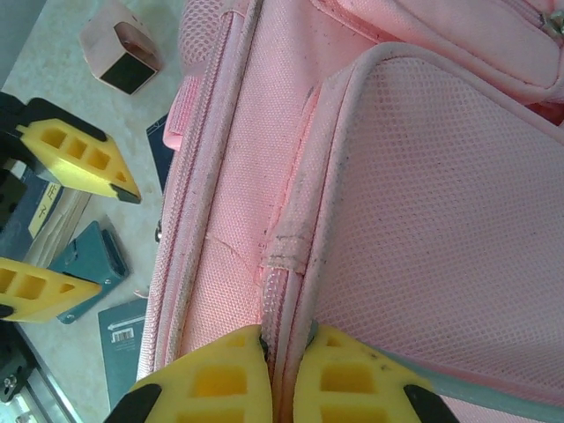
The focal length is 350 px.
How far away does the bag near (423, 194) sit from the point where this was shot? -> 10.0 centimetres.
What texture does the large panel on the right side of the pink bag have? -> It has a fine mesh texture with a grid of tiny holes.
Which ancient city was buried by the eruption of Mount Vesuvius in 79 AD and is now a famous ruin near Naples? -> The city was Pompeii.
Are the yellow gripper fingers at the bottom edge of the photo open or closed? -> They are closed, pinching the zippered edge of the fabric.
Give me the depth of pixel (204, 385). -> 7.0 centimetres.
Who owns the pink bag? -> The photo can't tell us that.
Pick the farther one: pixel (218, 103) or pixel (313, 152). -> Pixel (218, 103).
